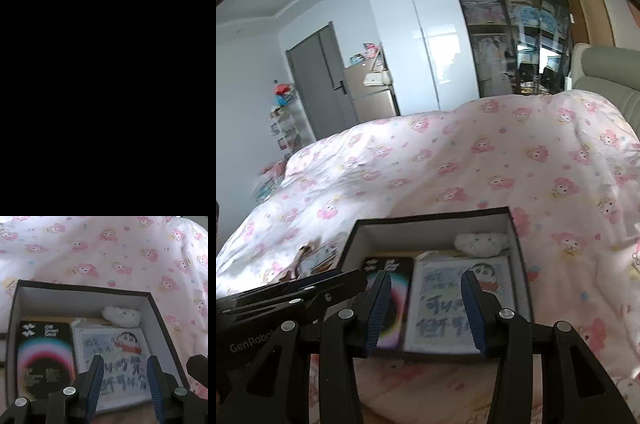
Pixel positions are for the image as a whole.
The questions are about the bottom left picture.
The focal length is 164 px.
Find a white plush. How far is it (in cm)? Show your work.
Location: (123, 315)
Endpoints: (101, 314), (141, 320)
Span in pixels = √((141 - 101)² + (320 - 314)²) = 40 px
Real span ≈ 9.5 cm
Distance from the camera = focal length × real span / span in pixels = 164 × 9.5 / 40 = 39.0 cm
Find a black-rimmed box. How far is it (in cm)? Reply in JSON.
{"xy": [82, 289], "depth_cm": 31.6}
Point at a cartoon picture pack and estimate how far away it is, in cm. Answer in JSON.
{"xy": [117, 342], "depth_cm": 35.0}
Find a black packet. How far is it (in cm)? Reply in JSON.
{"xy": [45, 357], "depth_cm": 26.1}
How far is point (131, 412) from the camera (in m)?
0.291
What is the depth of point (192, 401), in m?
0.068
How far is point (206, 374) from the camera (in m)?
0.107
